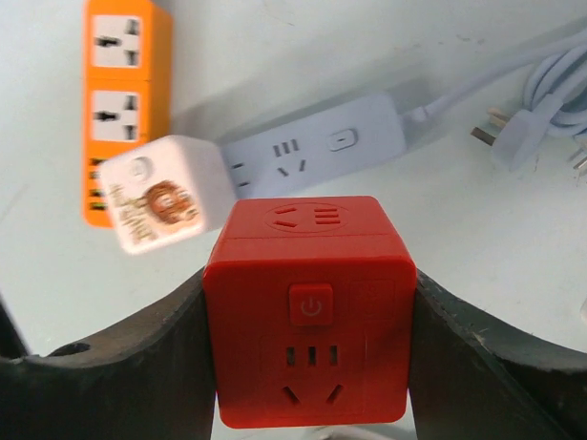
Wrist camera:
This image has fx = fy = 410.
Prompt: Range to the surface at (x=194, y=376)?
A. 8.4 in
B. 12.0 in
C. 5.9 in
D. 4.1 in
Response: D

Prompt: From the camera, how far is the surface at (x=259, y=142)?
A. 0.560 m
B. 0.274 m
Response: B

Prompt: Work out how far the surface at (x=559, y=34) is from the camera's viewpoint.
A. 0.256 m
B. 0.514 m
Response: A

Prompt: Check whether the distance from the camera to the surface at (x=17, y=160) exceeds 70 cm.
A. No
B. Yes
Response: A

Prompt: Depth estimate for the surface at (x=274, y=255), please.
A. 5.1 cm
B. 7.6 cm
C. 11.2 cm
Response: C

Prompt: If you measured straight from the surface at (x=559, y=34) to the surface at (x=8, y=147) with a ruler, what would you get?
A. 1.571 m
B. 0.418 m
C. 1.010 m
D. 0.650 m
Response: B

